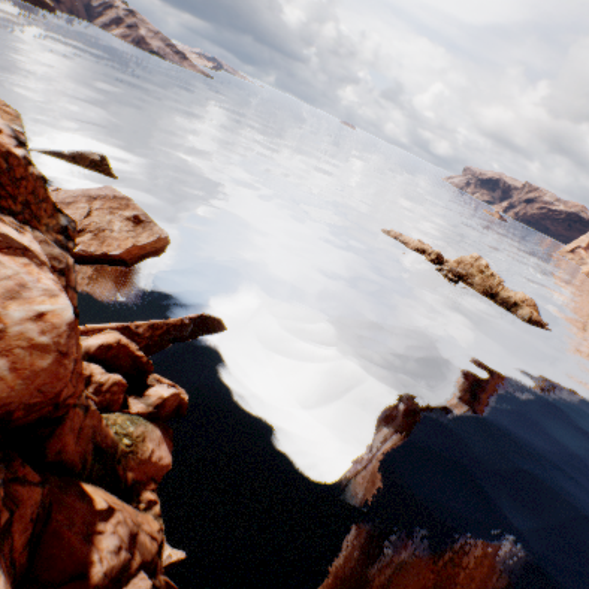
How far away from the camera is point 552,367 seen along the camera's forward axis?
29.2m

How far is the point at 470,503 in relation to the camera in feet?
47.2

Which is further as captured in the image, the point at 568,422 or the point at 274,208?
the point at 274,208

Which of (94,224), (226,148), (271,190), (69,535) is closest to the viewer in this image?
(69,535)

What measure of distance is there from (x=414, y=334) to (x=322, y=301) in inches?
212

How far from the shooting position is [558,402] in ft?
79.4

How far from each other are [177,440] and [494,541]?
8988 millimetres

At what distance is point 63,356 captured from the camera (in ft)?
20.3

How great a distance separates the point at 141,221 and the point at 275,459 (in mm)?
10564

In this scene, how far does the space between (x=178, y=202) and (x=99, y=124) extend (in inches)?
565

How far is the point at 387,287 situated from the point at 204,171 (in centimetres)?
1789

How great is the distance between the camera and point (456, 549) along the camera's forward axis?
12542 millimetres

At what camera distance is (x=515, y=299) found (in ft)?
123

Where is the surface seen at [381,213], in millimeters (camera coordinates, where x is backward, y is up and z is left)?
(-55958, 9917, -10660)

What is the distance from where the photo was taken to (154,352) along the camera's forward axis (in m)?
15.2

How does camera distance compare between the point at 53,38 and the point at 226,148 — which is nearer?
the point at 226,148

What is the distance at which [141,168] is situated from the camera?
32.0m

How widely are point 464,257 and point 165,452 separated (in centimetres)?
3480

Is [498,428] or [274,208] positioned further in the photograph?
[274,208]

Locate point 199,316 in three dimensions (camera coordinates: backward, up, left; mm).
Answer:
(-16916, -644, 3087)

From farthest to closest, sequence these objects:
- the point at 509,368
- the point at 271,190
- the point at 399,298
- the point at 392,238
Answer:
the point at 392,238
the point at 271,190
the point at 399,298
the point at 509,368

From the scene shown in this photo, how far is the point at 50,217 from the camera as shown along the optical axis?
7.68 m

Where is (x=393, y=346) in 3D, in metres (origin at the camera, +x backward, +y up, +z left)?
(-22.52, -2.37, -4.79)
